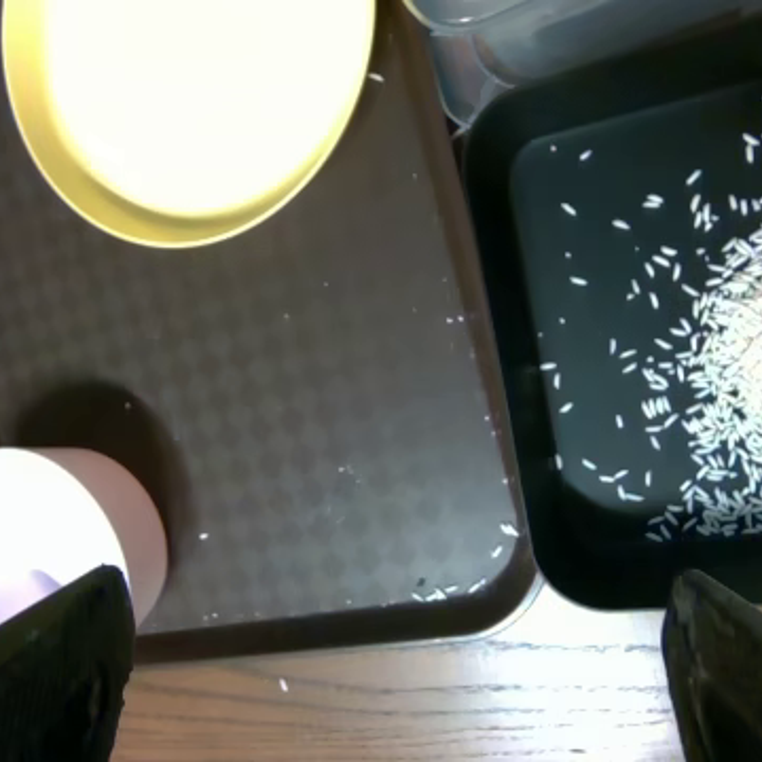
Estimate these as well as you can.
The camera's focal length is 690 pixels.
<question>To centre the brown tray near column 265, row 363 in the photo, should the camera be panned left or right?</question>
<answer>left</answer>
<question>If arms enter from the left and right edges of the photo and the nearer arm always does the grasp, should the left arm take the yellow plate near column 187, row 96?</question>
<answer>yes</answer>
